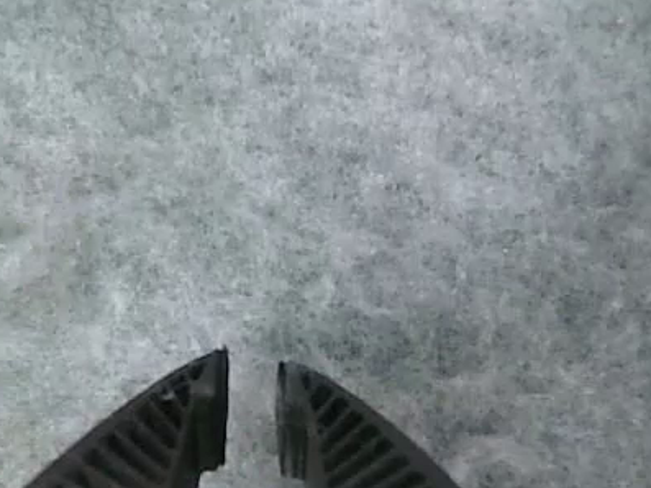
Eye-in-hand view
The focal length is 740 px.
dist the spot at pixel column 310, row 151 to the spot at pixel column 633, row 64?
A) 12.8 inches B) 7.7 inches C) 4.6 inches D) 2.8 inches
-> D) 2.8 inches
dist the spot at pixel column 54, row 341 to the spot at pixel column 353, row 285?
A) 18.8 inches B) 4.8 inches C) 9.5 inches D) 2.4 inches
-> D) 2.4 inches
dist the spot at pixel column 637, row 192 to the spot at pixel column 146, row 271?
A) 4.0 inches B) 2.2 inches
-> A) 4.0 inches
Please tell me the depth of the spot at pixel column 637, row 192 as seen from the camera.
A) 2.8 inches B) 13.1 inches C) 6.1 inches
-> C) 6.1 inches
